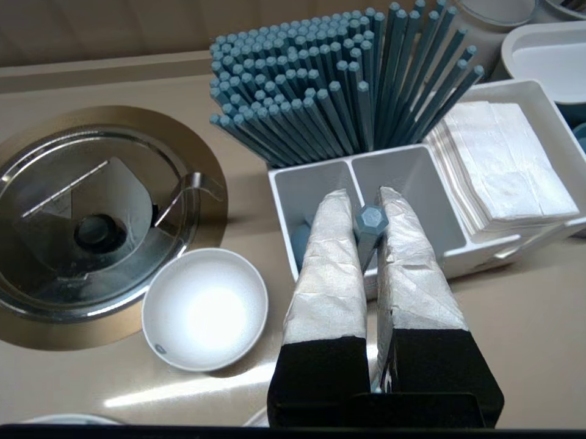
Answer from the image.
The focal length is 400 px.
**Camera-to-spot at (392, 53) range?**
about 27.2 centimeters

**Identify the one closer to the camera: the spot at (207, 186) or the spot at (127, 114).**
the spot at (207, 186)

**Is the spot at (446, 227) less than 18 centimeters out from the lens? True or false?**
false

